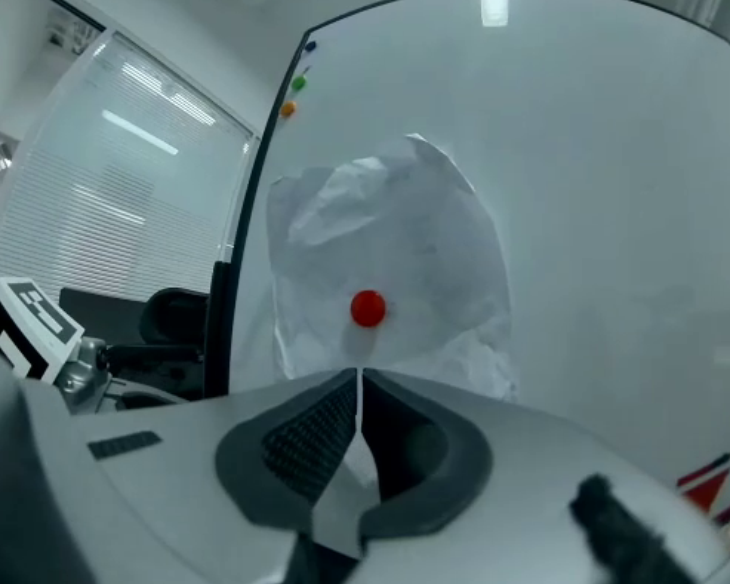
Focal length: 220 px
> Give a pixel on any magnet, and its distance along the optical axis in cm. If something is missing from the image, reply 'null'.
(366, 310), 17.9 centimetres
> How far back from the lens is the surface at (563, 240) (cm)? Reply in plain English.
Approximately 13.3 centimetres.
